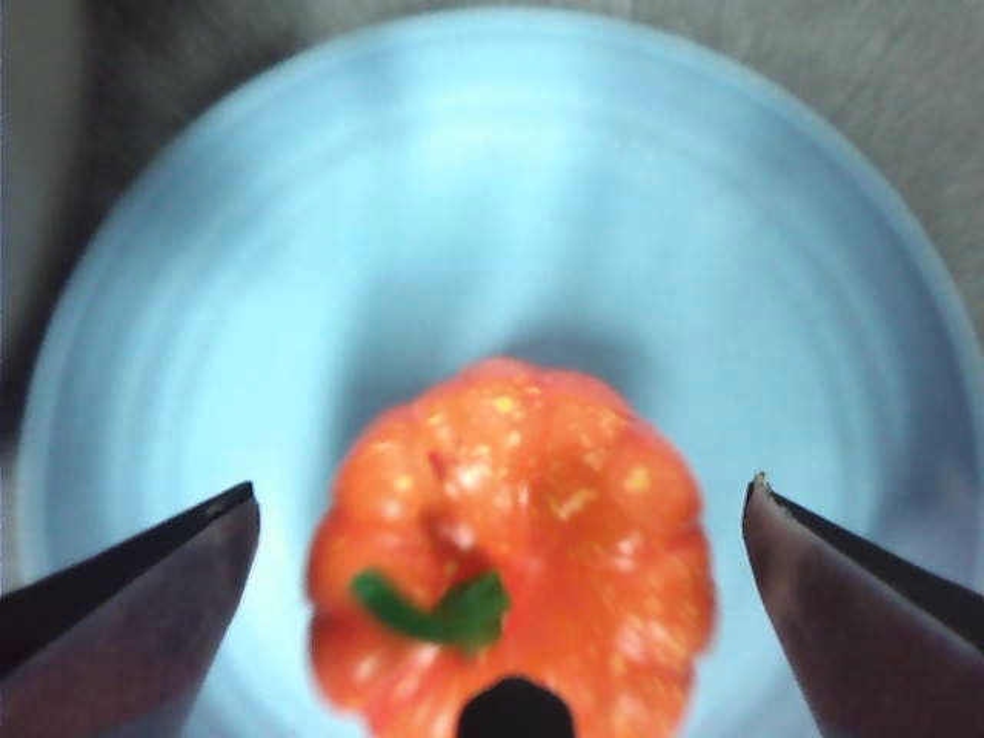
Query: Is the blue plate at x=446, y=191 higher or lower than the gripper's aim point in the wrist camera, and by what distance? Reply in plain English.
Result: Move 0.051m up.
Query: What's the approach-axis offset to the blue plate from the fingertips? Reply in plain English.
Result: 0.061m ahead.
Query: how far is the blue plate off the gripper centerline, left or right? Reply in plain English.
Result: Roughly 0.014m left for the blue plate.
